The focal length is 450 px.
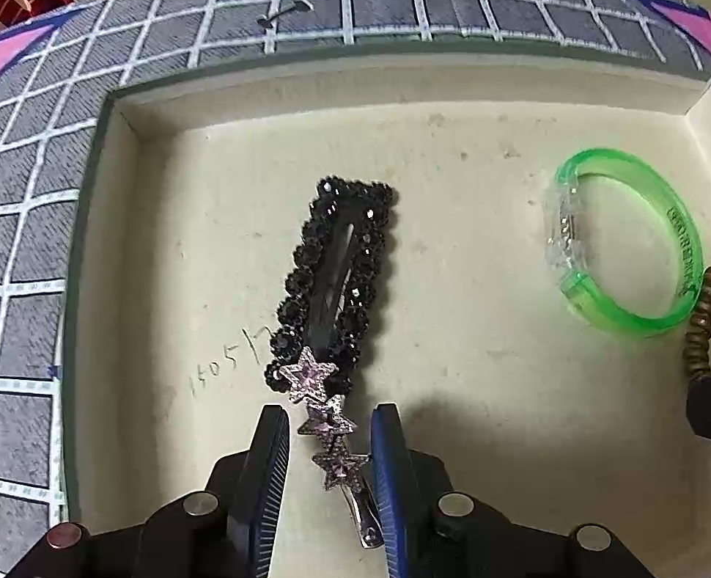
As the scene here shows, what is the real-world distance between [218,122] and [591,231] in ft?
0.53

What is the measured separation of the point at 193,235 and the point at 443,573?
142 mm

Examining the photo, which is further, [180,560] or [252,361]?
[252,361]

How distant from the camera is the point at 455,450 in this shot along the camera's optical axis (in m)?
0.14

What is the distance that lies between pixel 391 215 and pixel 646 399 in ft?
0.40

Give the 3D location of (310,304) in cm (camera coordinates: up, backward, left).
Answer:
(-0.5, -14.5, 1.4)

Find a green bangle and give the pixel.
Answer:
[624,240]

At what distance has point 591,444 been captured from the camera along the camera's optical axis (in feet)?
0.45

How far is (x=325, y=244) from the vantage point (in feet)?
0.51

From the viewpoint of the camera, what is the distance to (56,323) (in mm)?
155

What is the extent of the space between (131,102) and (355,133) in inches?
3.70

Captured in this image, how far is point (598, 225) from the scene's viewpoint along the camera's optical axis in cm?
16.5

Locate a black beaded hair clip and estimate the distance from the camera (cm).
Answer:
(338,271), 15.0 cm

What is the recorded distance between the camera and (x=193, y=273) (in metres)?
0.16

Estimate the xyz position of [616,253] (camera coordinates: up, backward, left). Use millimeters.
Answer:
(15, -162, -106)

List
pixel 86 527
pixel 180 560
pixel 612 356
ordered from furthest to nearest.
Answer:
pixel 612 356 → pixel 86 527 → pixel 180 560

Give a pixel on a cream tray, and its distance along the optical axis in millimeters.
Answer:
[473,110], 184 millimeters

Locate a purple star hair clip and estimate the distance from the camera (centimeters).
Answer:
(326, 431), 13.3 centimeters

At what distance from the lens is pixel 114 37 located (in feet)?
0.71

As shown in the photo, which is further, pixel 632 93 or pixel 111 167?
pixel 632 93

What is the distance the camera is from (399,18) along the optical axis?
0.21m
